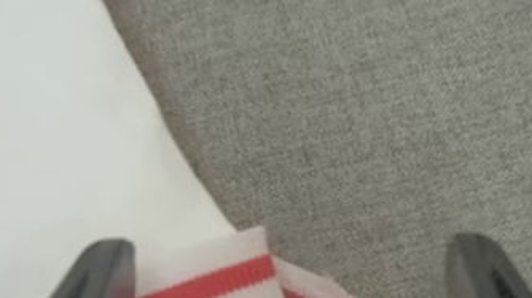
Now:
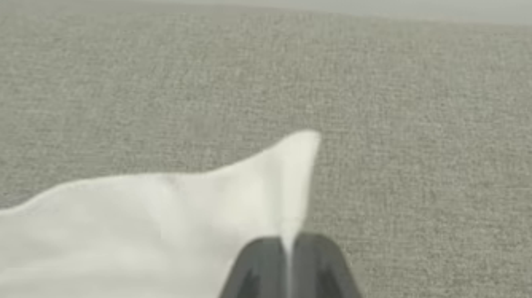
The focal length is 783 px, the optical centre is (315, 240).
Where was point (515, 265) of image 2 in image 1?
out of view
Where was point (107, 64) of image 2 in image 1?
out of view
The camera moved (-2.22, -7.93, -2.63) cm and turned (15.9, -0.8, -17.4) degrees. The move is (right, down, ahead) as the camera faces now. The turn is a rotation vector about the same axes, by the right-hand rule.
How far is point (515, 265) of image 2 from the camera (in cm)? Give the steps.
Match in image 1: out of view, so can't triangulate
Depth by eye ≈ 26.4 cm
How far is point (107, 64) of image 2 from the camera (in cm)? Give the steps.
Match in image 1: out of view, so can't triangulate
Depth by eye ≈ 33.1 cm
